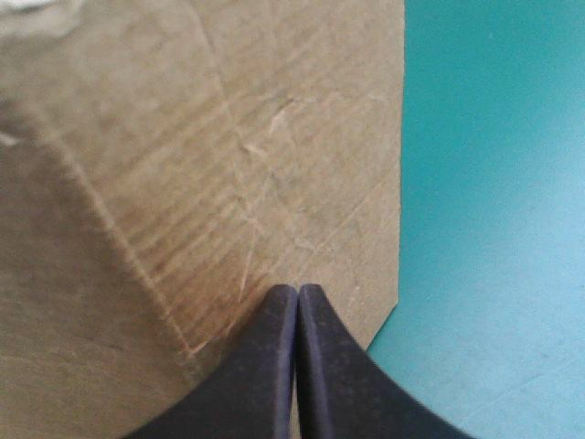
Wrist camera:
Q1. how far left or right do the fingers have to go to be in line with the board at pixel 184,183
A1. left by 0.020 m

